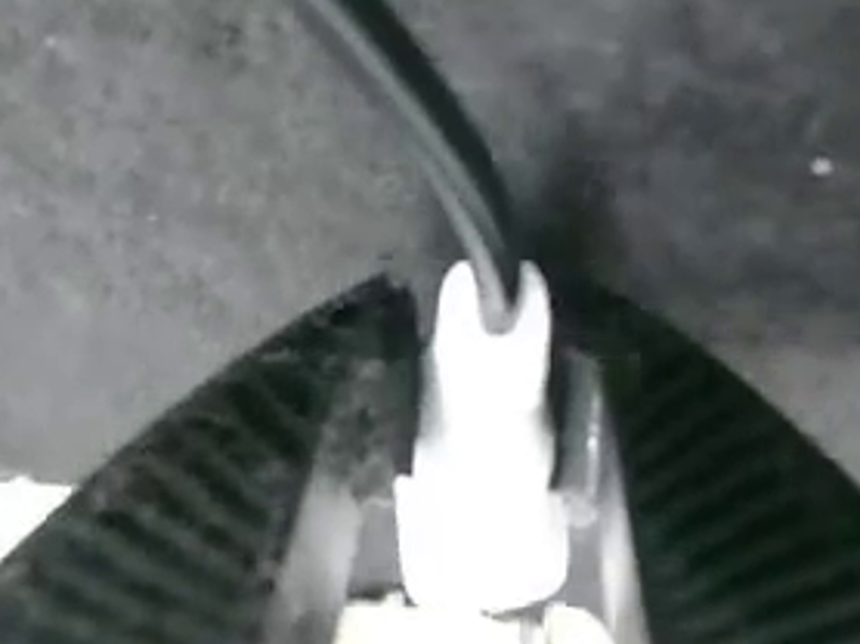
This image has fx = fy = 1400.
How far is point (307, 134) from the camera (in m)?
0.112
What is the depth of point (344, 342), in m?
0.118
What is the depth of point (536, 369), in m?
0.116
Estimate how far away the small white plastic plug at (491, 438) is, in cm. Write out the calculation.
Actual size ≈ 1.2 cm
Edge pixels: (416, 438), (552, 438)
Size in pixels = 552 - 416 = 136 px
Distance = focal length * actual size / size in pixels = 1400 * 1.2 / 136 = 12.4 cm
